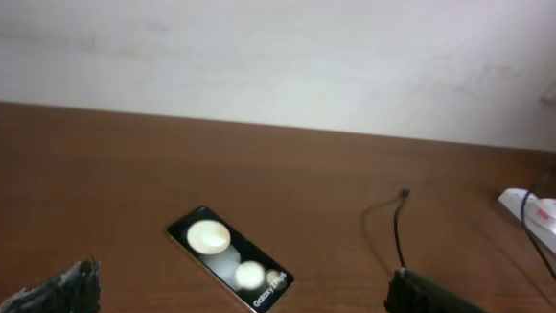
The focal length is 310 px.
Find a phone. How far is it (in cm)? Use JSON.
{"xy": [247, 272], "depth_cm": 37.9}
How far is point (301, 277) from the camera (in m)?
0.391
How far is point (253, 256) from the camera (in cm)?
39.8
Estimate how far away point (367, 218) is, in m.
0.499
